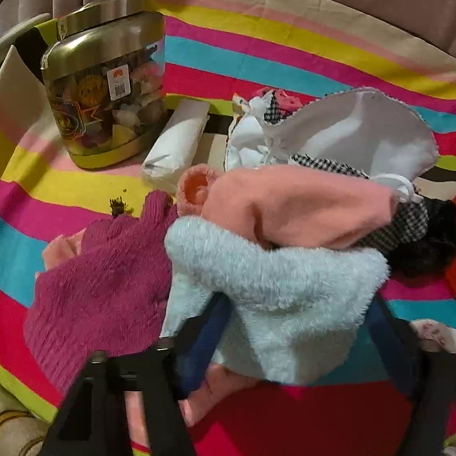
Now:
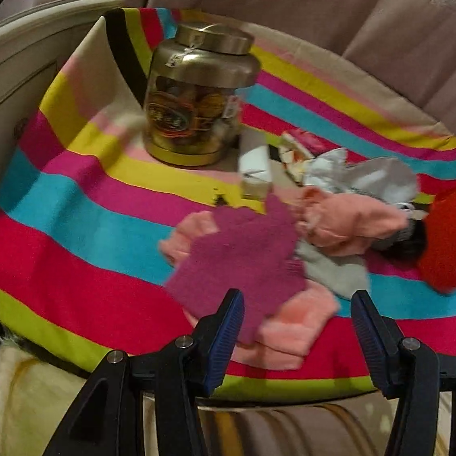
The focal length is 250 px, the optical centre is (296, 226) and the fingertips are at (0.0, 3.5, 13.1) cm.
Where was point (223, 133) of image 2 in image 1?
[133, 116]
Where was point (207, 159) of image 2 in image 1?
[124, 152]
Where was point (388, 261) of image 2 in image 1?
[391, 276]
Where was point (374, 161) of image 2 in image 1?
[331, 104]
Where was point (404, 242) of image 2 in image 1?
[418, 243]
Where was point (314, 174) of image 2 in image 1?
[244, 144]
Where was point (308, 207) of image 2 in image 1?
[194, 204]
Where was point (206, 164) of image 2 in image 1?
[126, 158]
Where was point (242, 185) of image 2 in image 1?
[147, 180]
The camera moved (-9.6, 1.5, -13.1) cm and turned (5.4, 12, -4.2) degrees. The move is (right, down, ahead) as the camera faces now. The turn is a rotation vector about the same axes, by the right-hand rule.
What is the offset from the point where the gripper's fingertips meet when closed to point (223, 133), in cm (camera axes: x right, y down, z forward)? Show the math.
Same point in image 1: (133, 116)
Lens distortion: too large to triangulate
Depth by eye ≈ 28.3 cm
Right of the camera ≈ -9.0 cm
Down from the camera ≈ -11.6 cm
Offset = (right, down, depth) - fingertips = (-9.0, -11.6, 28.3) - (0.0, 3.5, 13.1) = (-9.0, -15.1, 15.2) cm
Would the fingertips close on that exact spot? no
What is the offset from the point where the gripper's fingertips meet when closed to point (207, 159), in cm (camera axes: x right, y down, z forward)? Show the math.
Same point in image 1: (124, 152)
Lens distortion: too large to triangulate
Depth by eye ≈ 29.6 cm
Right of the camera ≈ -11.3 cm
Down from the camera ≈ -8.6 cm
Offset = (right, down, depth) - fingertips = (-11.3, -8.6, 29.6) - (0.0, 3.5, 13.1) = (-11.3, -12.1, 16.5) cm
Would the fingertips close on that exact spot? no
